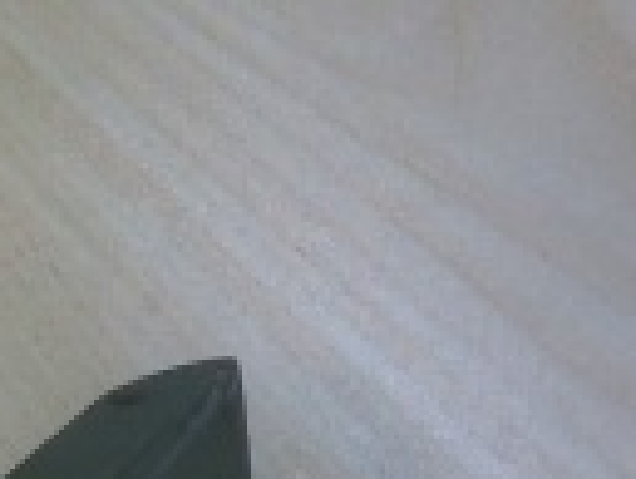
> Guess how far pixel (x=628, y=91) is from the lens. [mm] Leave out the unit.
165
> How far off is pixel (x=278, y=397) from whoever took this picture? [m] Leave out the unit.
0.147
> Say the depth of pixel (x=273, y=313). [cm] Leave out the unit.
15.5
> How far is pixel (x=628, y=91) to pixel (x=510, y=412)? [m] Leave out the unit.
0.059
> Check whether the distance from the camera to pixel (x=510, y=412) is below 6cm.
No
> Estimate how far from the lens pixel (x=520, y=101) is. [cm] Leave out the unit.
16.9
